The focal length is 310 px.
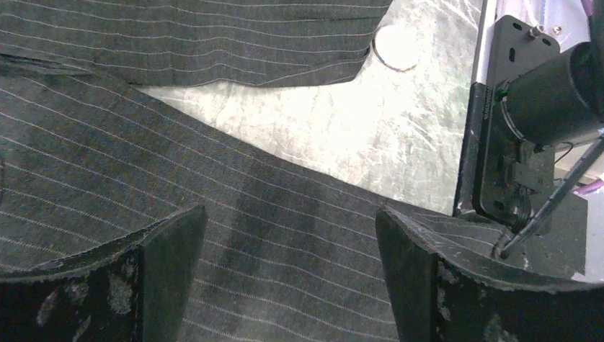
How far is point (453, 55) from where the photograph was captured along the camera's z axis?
0.914 ft

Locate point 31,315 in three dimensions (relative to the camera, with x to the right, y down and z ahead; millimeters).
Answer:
(-48, 25, 54)

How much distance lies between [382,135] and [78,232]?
207 mm

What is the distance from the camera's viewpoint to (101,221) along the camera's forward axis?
0.572ft

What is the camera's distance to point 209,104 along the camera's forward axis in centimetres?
21.1

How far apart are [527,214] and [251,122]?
8.67 inches

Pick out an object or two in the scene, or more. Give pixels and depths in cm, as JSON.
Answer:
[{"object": "small white disc", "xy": [398, 45], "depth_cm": 26.4}, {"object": "striped cloth", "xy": [214, 207], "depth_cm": 19.2}]

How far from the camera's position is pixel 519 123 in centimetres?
24.6

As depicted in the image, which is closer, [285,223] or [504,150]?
[285,223]

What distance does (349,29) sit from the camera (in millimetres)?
225

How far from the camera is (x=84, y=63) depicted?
19.1 cm

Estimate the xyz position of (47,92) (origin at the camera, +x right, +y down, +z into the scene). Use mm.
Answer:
(-146, -45, 177)

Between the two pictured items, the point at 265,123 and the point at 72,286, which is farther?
the point at 265,123

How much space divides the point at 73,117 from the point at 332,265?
176 millimetres

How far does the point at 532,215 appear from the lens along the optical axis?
23.7 cm

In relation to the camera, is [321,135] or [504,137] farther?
[504,137]

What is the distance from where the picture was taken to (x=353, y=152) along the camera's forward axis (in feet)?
0.754

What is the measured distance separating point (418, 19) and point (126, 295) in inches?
11.84
